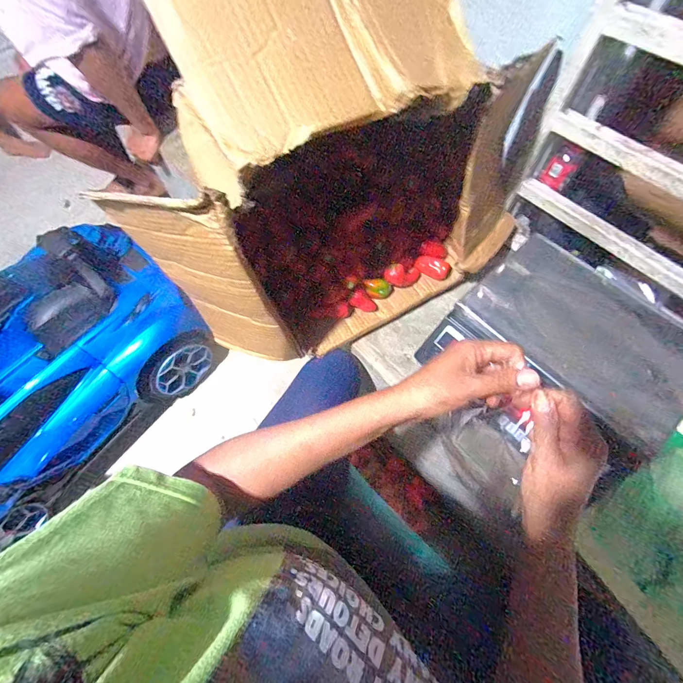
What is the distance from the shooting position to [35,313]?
100.1 centimetres

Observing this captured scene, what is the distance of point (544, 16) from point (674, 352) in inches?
20.26

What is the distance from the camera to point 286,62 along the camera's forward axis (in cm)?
32.0

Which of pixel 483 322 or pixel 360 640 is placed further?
pixel 483 322

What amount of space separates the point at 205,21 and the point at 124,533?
0.42m

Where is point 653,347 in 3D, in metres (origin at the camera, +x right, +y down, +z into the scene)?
(0.467, 0.008, 0.498)

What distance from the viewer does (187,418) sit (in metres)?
1.09

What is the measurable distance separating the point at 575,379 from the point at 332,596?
17.41 inches

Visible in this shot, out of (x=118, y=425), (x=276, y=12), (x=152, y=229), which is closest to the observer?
(x=276, y=12)

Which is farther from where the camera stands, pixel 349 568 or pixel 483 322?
pixel 483 322

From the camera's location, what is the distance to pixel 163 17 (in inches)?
11.27

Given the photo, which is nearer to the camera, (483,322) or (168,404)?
(483,322)

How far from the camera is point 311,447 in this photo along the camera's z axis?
1.088 feet

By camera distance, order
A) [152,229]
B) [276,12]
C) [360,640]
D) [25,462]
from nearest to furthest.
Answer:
[360,640], [276,12], [152,229], [25,462]

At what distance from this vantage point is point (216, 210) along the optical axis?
0.33m

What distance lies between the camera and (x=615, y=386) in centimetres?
47.7

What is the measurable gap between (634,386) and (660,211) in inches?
18.83

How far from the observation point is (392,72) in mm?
340

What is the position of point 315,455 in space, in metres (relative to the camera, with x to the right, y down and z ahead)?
(-0.026, 0.115, 0.336)

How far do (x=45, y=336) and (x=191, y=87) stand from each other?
3.566 feet

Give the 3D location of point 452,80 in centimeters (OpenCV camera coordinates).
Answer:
(12.5, -29.2, 37.1)

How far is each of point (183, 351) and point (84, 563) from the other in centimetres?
84.6

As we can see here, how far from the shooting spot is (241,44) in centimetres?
30.8
